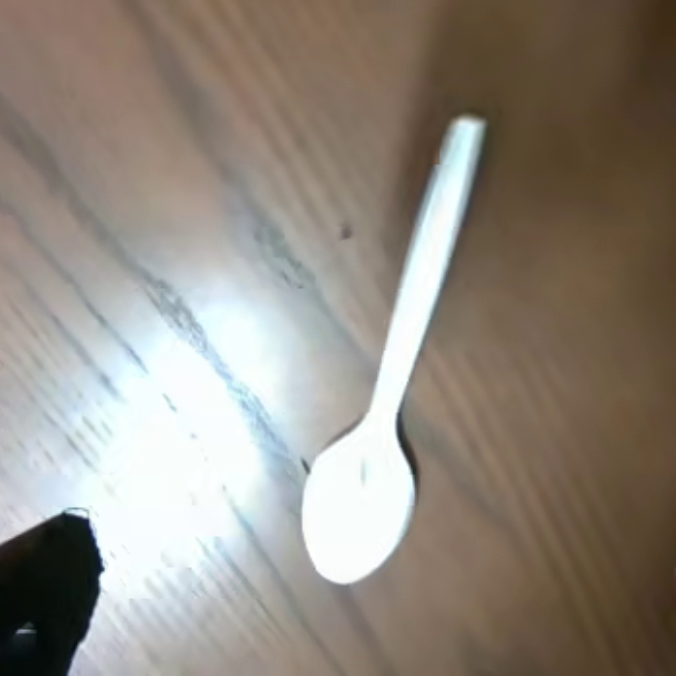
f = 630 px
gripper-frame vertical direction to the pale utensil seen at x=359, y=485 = Down.
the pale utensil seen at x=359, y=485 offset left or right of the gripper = 0.3 inches left.
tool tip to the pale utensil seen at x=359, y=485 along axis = 4.1 inches.
